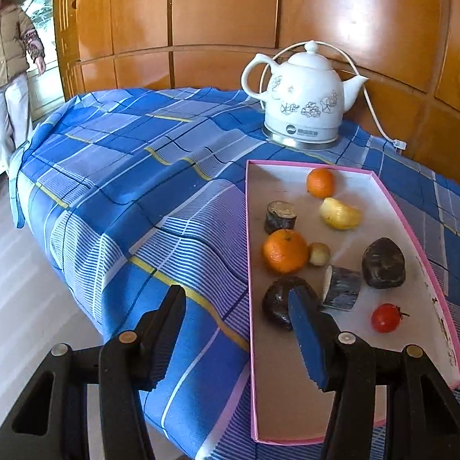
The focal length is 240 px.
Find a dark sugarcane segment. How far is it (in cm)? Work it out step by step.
Location: (280, 212)
Edges: (265, 217), (296, 217)
Apparent span = 296 - 265 = 31 px
Real span ≈ 3.0 cm
Depth = focal length · real span / apparent span = 240 · 3.0 / 31 = 23.2 cm
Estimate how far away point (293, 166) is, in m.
0.307
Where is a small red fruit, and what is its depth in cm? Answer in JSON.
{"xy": [387, 317], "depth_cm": 15.9}
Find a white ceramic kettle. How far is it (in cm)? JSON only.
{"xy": [306, 97], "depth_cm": 34.2}
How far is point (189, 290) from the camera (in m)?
0.183
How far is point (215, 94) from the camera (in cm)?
63.0
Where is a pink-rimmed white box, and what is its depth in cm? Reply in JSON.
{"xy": [291, 411], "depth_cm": 13.0}
